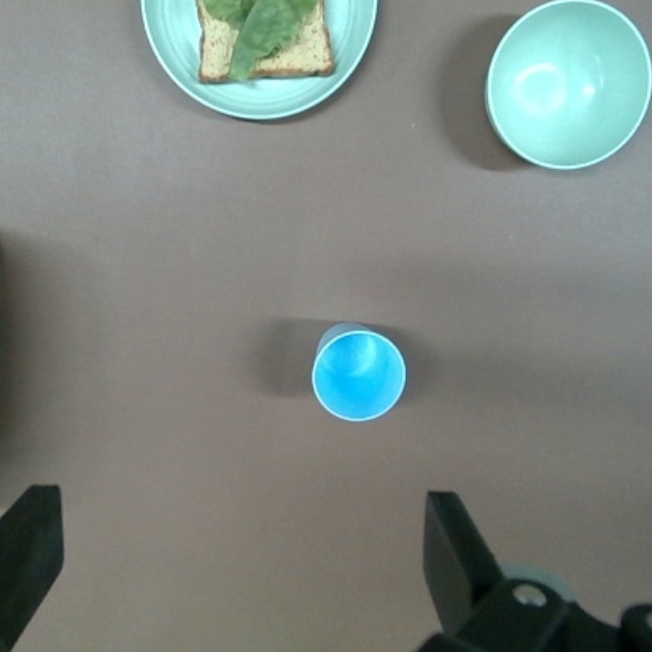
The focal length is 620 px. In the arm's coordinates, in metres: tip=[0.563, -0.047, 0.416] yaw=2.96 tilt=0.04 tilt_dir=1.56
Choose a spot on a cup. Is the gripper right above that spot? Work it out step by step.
Cup: pixel (358, 364)
Where the gripper would land: (269, 301)
Error right in the picture ~ 0.083 m
Error up in the picture ~ -0.062 m
Picture right, in the arm's axes = (cos(yaw), sin(yaw)) = (cos(2.96), sin(2.96)) = (-0.984, 0.181)
Picture up, in the arm's axes = (-sin(yaw), cos(yaw)) = (-0.181, -0.984)
Move = error right * picture right + error up * picture up = 0.083 * (-0.984, 0.181) + (-0.062) * (-0.181, -0.984) = (-0.070, 0.076) m
New position = tip + move = (0.563, -0.047) + (-0.070, 0.076) = (0.493, 0.029) m
Distance to move = sqrt((-0.070)**2 + 0.076**2) = 0.103 m
Lined up (within 0.02 m)? 0.103 >= 0.02, so no
